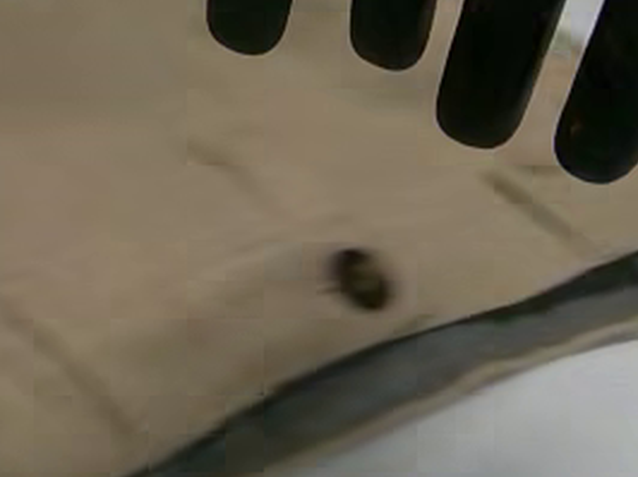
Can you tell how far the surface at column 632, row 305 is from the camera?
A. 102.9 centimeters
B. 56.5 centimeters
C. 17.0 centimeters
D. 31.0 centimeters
D

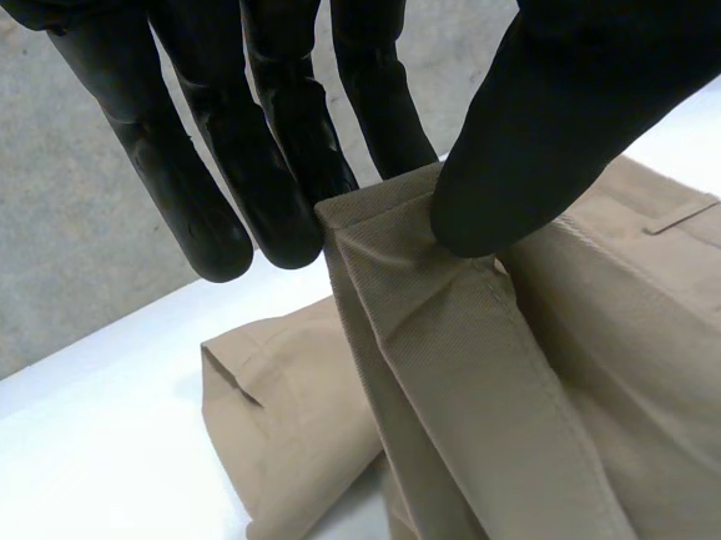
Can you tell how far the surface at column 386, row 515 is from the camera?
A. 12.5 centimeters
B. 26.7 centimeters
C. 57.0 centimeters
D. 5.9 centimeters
B

